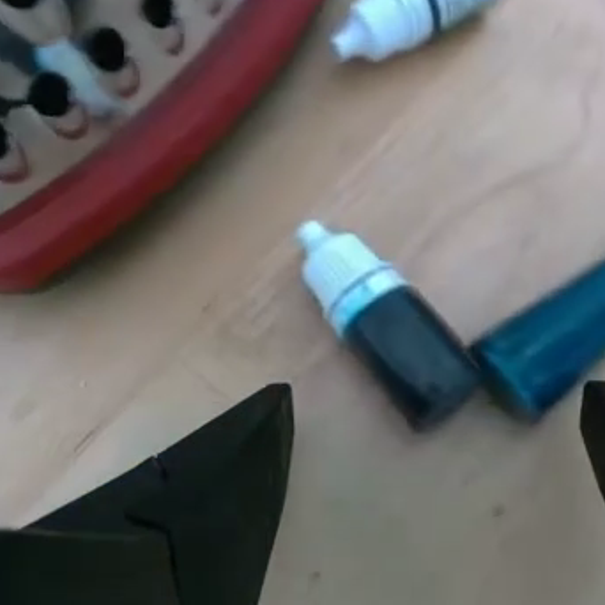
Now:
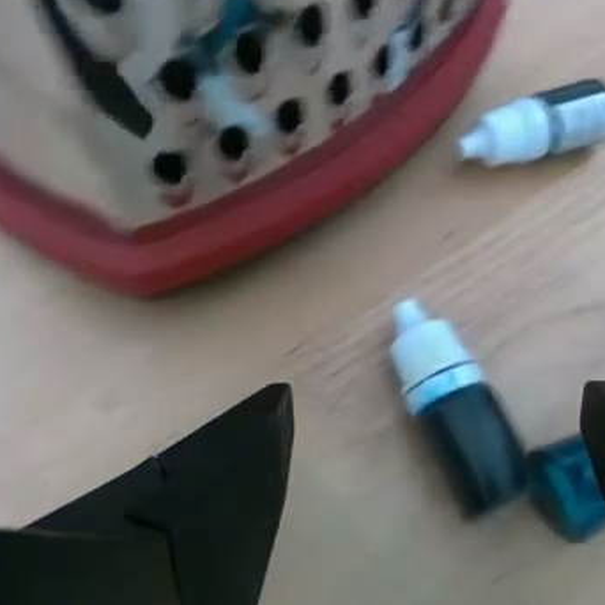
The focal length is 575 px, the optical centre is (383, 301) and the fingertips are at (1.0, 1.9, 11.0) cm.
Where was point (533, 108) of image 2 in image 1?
out of view
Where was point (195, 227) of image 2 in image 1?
[54, 201]
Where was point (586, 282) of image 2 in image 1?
[503, 155]
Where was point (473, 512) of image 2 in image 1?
[418, 418]
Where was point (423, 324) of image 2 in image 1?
[329, 241]
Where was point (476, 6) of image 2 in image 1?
out of view
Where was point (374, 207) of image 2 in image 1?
[262, 130]
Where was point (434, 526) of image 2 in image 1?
[389, 444]
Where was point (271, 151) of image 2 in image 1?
[104, 94]
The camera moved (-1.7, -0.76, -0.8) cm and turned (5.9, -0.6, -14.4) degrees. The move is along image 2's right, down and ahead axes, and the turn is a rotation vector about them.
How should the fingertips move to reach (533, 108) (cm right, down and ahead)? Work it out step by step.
Match in image 1: out of view, so can't triangulate
Depth ≈ 15.7 cm
Right of the camera = (x − centre x) × depth ÷ focal length = (533 − 383) × 15.7 ÷ 575 = 4.1 cm
Down from the camera = (y − centre y) × depth ÷ focal length = (108 − 301) × 15.7 ÷ 575 = -5.3 cm
Offset = (right, down, depth) − fingertips = (4.1, -5.3, 15.7) − (1.0, 1.9, 11.0) = (3.1, -7.2, 4.7) cm
Would the fingertips close on that exact spot? no
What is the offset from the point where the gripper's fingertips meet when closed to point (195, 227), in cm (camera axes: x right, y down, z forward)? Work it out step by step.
Match in image 1: (54, 201)
Lens distortion: small
Without the rotation = (54, 201) rotated by (-5.9, 0.6, 14.4) degrees = (95, 185)
Disparity in x = 95 − 195 = -100 px
Pixels from centre = 95 − 383 = -288 px
Depth = (focal length × move right − pixels from centre × move ahead) ÷ disparity = (575 × (-1.7) − (-288) × (-0.8)) ÷ (-100) = (-977.5 − 230.4) ÷ (-100) = -1207.9 ÷ (-100) = 12.1 cm
Right of the camera = (x − centre x) × depth ÷ focal length = (195 − 383) × 12.1 ÷ 575 = -4.0 cm
Down from the camera = (y − centre y) × depth ÷ focal length = (227 − 301) × 12.1 ÷ 575 = -1.6 cm
Offset = (right, down, depth) − fingertips = (-4.0, -1.6, 12.1) − (1.0, 1.9, 11.0) = (-5.0, -3.5, 1.1) cm
Would the fingertips close on that exact spot? no
